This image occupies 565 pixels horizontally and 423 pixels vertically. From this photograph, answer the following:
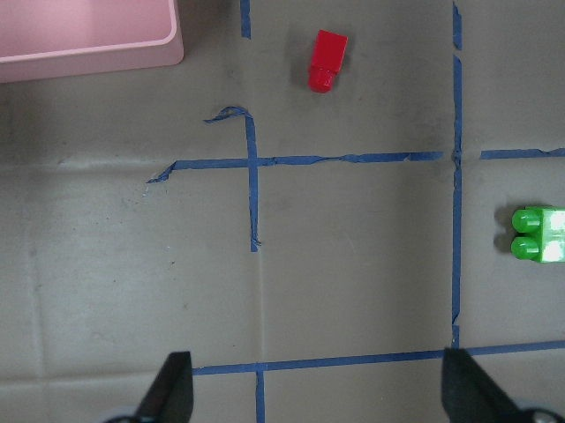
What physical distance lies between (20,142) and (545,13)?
603 mm

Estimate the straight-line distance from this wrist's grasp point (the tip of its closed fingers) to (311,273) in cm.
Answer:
31.8

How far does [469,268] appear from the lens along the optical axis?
19.36 inches

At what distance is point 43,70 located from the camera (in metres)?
0.386

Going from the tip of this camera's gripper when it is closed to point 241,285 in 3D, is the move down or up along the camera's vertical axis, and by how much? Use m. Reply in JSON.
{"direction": "down", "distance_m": 0.027}

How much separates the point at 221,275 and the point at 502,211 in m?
0.340

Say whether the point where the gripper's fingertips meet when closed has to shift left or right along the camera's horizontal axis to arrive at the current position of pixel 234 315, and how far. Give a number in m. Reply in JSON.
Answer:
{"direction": "left", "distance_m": 0.070}

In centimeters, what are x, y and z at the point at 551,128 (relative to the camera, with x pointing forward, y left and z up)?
(48.2, -31.5, 9.9)

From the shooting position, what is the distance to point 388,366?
1.630 ft

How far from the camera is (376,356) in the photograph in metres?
0.494

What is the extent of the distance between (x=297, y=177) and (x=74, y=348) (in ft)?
1.045

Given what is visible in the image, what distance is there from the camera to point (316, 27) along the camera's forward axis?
1.478 feet

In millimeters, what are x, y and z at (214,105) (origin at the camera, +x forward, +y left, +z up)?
(450, 77, 117)

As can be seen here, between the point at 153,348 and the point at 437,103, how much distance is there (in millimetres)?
430

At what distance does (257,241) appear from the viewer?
0.469 metres

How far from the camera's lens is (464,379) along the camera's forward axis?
0.415 feet

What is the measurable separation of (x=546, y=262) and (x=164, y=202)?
434 millimetres

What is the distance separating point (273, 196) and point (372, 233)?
124 mm

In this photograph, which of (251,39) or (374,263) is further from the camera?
(374,263)

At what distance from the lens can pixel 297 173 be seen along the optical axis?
0.465 meters

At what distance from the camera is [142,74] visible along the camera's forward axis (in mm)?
441

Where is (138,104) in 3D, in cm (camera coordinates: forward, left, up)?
(44.4, 15.8, 11.6)

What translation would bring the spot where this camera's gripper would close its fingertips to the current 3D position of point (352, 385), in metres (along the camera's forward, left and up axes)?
(0.335, -0.071, -0.153)

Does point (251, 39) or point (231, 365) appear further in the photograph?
point (231, 365)
